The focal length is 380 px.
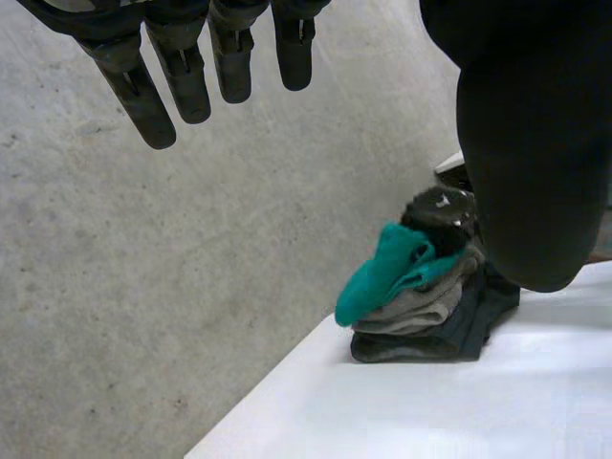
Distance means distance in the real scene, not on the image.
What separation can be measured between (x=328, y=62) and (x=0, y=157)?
101.4 cm

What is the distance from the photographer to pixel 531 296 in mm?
581

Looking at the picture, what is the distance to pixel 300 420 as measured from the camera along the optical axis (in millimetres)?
557

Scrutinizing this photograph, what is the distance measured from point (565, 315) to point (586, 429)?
0.20 metres

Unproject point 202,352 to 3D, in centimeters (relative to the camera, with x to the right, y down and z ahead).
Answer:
(-19.3, 22.1, 69.2)

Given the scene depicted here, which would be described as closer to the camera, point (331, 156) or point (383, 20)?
point (331, 156)

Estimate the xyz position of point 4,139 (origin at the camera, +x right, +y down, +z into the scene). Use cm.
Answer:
(-45.3, -14.0, 55.7)

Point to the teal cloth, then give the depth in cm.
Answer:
(392, 273), 54.4 cm

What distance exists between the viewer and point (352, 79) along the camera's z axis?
1364 mm

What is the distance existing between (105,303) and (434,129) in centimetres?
164.7

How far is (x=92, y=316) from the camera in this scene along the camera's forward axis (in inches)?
22.84

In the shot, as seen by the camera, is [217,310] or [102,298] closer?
[102,298]

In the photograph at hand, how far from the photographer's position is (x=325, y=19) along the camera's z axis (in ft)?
4.39

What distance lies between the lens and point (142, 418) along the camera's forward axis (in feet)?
1.94

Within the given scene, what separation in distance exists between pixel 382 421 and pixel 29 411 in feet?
1.54

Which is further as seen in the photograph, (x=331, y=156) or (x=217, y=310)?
(x=331, y=156)

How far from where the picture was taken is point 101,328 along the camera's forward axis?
0.58 meters

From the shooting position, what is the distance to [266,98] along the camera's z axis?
1.00 metres
